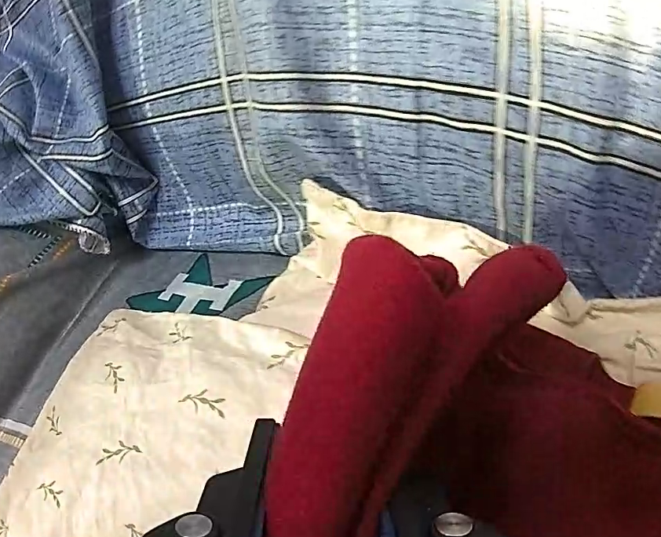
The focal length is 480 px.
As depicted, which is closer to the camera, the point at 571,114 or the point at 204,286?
the point at 571,114

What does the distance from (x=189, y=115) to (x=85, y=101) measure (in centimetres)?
8.4

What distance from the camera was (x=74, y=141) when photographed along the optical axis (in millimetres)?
299

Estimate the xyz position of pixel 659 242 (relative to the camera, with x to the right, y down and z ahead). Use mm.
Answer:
(154, -15, 191)

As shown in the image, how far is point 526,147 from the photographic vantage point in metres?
0.202

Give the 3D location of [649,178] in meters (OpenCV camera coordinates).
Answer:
(0.141, -0.042, 0.180)

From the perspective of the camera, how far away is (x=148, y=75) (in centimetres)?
28.2

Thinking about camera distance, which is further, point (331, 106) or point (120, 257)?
point (120, 257)

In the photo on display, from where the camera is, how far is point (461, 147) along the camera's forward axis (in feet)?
0.711

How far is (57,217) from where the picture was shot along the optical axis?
315mm

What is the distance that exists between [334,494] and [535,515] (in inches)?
3.26

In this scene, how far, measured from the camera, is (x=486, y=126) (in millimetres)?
206

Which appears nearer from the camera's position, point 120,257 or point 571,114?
point 571,114

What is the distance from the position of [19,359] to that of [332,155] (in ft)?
0.819

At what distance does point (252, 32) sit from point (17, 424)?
270 millimetres

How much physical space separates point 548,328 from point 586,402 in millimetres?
55

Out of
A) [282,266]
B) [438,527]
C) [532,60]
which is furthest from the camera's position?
[282,266]

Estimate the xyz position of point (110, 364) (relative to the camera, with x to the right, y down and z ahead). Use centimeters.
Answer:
(-12.4, 5.3, 25.2)

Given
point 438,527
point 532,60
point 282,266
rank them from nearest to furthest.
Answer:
point 438,527, point 532,60, point 282,266

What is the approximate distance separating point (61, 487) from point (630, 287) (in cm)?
30.0

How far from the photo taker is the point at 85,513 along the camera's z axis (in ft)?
0.629

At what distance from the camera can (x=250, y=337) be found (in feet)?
0.812

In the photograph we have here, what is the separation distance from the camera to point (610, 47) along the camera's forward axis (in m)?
0.165
